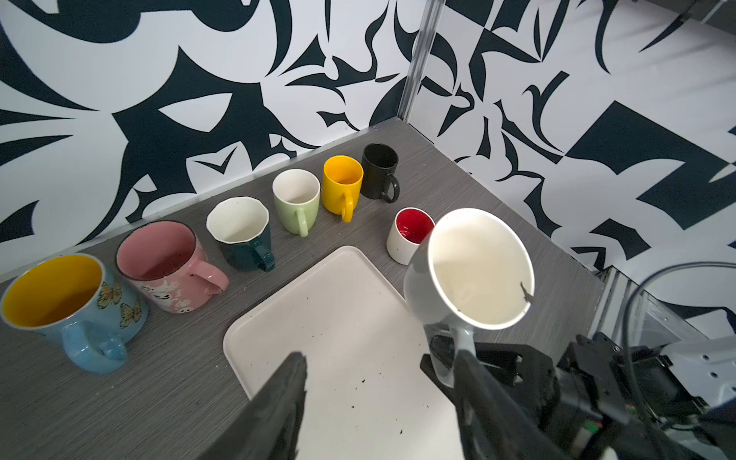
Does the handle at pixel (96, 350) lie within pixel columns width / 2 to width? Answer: no
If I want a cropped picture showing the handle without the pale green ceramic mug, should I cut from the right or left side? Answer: right
